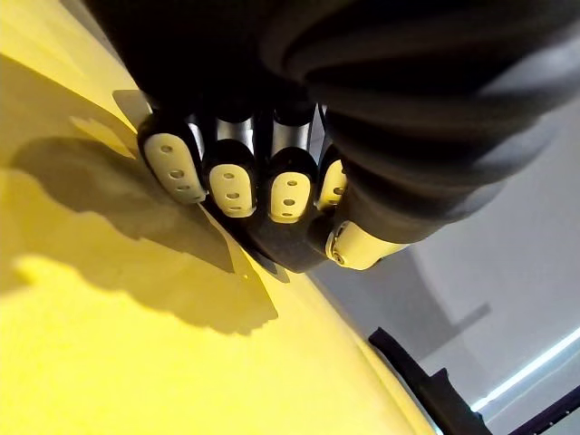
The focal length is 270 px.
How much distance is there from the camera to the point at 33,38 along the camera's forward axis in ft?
0.407

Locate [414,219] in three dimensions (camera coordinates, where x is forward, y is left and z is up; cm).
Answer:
(7.3, -3.2, 0.2)

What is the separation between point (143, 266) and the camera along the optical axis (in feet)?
0.243

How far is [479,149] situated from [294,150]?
63mm

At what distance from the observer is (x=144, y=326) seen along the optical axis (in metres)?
0.061

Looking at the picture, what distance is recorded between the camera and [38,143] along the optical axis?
0.074m

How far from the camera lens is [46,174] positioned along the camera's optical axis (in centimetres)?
6.9

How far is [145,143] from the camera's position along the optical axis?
0.088 meters

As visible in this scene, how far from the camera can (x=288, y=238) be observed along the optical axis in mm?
156

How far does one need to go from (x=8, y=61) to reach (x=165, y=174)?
2.47 inches

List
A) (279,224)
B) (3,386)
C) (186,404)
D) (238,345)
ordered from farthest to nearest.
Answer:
1. (279,224)
2. (238,345)
3. (186,404)
4. (3,386)

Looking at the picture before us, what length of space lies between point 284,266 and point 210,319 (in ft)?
0.318

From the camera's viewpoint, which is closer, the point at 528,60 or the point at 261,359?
the point at 528,60

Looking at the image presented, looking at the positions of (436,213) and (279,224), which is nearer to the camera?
(436,213)

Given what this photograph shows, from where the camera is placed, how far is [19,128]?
7.3cm

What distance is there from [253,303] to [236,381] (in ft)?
0.148

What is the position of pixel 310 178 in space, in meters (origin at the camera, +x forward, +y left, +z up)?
(0.101, -0.005, 0.018)

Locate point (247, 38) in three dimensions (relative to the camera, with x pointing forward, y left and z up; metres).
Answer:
(0.066, 0.012, 0.045)

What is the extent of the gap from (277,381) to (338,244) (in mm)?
52

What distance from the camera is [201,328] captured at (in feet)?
0.252

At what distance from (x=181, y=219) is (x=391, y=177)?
84 mm

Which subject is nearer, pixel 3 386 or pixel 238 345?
pixel 3 386

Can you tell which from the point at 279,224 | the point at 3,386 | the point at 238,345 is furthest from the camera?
the point at 279,224
